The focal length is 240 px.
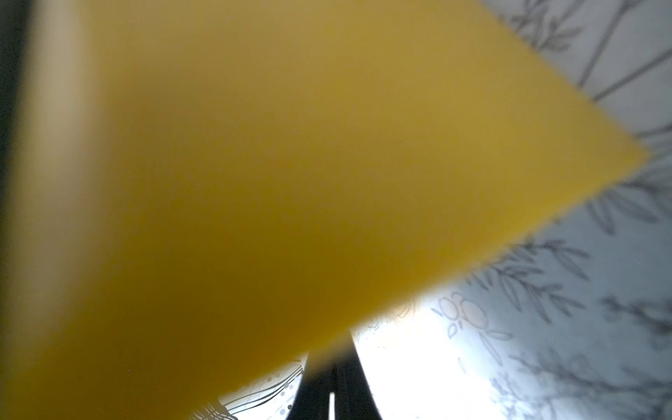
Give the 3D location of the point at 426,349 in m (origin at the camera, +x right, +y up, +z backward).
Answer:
(0.043, -0.060, -0.108)

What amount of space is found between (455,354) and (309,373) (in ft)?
0.207

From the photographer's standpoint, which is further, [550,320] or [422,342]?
[422,342]

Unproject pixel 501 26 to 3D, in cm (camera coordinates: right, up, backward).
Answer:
(3.8, 3.9, -5.3)

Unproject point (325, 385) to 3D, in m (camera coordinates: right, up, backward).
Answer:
(-0.002, -0.043, -0.062)

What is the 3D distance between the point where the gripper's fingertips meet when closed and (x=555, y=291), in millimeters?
73

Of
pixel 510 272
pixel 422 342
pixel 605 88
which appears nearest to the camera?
pixel 605 88

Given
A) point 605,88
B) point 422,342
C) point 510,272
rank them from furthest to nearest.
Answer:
point 422,342, point 510,272, point 605,88

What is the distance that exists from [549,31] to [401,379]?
15.5cm

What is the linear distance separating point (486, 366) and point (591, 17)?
0.300 ft

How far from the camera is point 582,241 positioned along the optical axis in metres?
0.050

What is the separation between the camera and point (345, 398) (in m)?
0.061

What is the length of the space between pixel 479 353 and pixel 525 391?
0.046 feet

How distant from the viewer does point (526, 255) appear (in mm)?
61

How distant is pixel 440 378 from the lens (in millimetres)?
104

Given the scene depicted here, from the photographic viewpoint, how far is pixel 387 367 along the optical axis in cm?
14.8

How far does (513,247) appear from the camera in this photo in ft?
0.207

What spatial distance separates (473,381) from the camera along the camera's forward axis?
0.088 metres

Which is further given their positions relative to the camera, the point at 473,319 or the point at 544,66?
the point at 473,319

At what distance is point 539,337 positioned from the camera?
6.3 cm

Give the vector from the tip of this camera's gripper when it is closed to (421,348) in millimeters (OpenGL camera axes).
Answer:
(41, -11, -17)

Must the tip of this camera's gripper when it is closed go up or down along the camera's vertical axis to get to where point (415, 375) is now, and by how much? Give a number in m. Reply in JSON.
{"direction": "down", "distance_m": 0.030}

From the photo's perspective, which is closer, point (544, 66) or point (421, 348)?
point (544, 66)

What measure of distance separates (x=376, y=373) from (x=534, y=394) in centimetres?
11.9

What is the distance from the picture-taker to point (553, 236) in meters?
0.055
